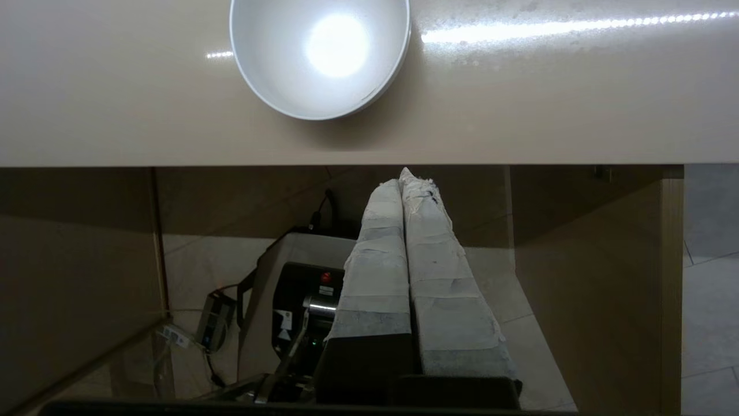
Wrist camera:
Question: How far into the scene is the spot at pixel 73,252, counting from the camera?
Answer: Approx. 1149 mm

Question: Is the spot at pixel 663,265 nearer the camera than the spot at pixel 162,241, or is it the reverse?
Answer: The spot at pixel 663,265

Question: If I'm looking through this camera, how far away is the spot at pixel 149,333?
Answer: Approx. 1434 mm

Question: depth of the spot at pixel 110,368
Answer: Approx. 1448 mm

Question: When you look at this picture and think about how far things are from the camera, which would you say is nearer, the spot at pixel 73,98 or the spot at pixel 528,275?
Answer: The spot at pixel 73,98

